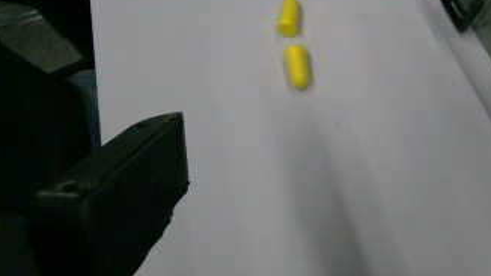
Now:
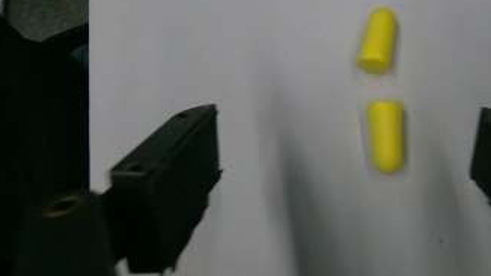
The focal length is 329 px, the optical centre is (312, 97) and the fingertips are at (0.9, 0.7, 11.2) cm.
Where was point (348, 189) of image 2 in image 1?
[278, 104]
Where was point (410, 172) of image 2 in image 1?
[316, 89]
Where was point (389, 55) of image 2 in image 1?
[296, 22]
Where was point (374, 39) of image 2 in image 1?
[285, 14]
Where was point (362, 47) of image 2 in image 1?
[278, 20]
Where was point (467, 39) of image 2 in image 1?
[344, 11]
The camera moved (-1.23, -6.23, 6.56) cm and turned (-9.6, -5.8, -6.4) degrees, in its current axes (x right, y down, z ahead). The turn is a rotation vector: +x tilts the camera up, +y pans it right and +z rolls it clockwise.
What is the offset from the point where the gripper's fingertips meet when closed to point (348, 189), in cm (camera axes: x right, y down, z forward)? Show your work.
In image 1: (278, 104)
Lens distortion: small
Without the rotation = (278, 104) rotated by (9.6, 5.8, 6.4) degrees = (314, 47)
Disparity in y = 47 - 189 = -142 px
Pixels from centre = 47 - 97 = -50 px
Depth = (focal length * move down - pixels from centre * move ahead) / disparity = (329 * (-6.23) - (-50) * 6.56) / (-142) = (-2049.67 - (-328)) / (-142) = -1721.67 / (-142) = 12.1 cm
Right of the camera = (x - centre x) * depth / focal length = (348 - 312) * 12.1 / 329 = 1.3 cm
Down from the camera = (y - centre y) * depth / focal length = (189 - 97) * 12.1 / 329 = 3.4 cm
Offset = (right, down, depth) - fingertips = (1.3, 3.4, 12.1) - (0.9, 0.7, 11.2) = (0.4, 2.7, 0.9) cm
Would closing now pinch that exact spot? no
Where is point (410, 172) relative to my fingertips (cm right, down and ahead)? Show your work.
In image 1: (316, 89)
Lens distortion: small
Without the rotation = (316, 89) rotated by (9.6, 5.8, 6.4) degrees = (354, 35)
Disparity in y = 35 - 172 = -137 px
Pixels from centre = 35 - 97 = -62 px
Depth = (focal length * move down - pixels from centre * move ahead) / disparity = (329 * (-6.23) - (-62) * 6.56) / (-137) = (-2049.67 - (-406.72)) / (-137) = -1642.95 / (-137) = 12.0 cm
Right of the camera = (x - centre x) * depth / focal length = (410 - 312) * 12.0 / 329 = 3.6 cm
Down from the camera = (y - centre y) * depth / focal length = (172 - 97) * 12.0 / 329 = 2.7 cm
Offset = (right, down, depth) - fingertips = (3.6, 2.7, 12.0) - (0.9, 0.7, 11.2) = (2.7, 2.0, 0.8) cm
Would closing now pinch that exact spot? no
